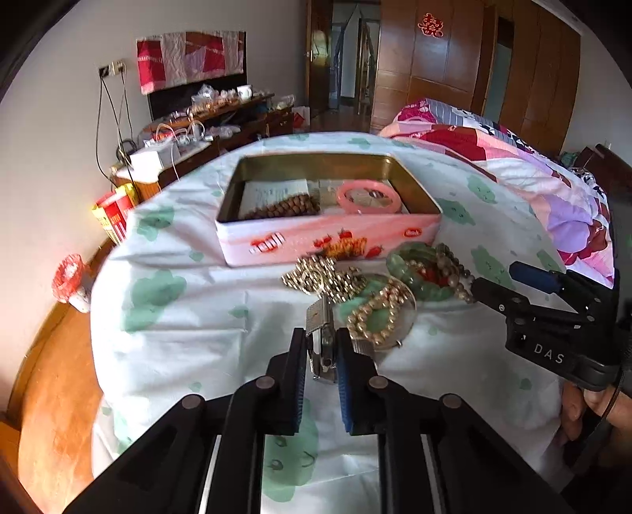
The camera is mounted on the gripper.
**Question:** Looking at this photo, is pixel (228, 101) or pixel (151, 356) farther from where the picture was taken?
**Answer:** Pixel (228, 101)

**Question:** Which one is closer to the lens, pixel (275, 111) or pixel (497, 194), in this image?
**Answer:** Pixel (497, 194)

**Question:** Need depth of pixel (299, 98) from the camera.
**Answer:** 2.449 m

**Question:** Do you think pixel (337, 423) or pixel (344, 159) is closer to the camera?
**Answer:** Pixel (337, 423)

**Question:** how far between pixel (344, 159) and pixel (299, 98)
**Answer:** 2.957 m

